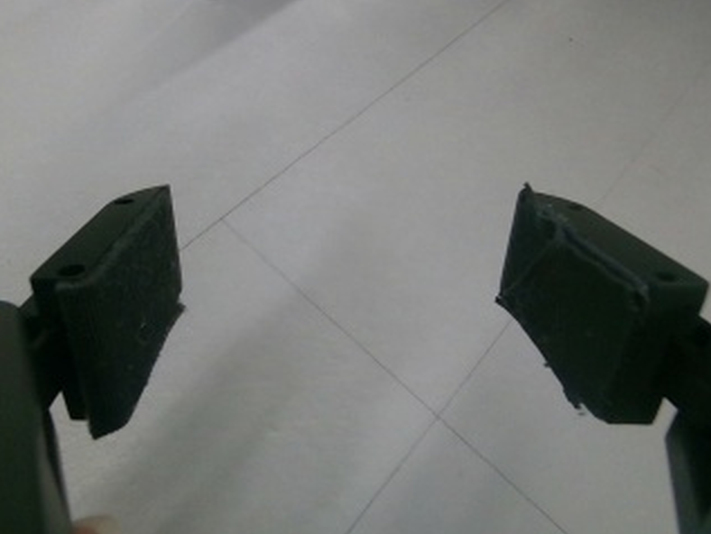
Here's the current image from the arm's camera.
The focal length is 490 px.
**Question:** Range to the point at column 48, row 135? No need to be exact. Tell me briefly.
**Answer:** Close to 0.16 metres.

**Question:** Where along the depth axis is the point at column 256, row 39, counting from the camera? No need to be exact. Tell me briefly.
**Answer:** 0.20 metres.

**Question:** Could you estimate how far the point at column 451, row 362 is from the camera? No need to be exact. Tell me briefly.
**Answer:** Depth: 0.15 metres.

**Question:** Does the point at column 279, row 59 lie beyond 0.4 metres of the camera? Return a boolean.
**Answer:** False

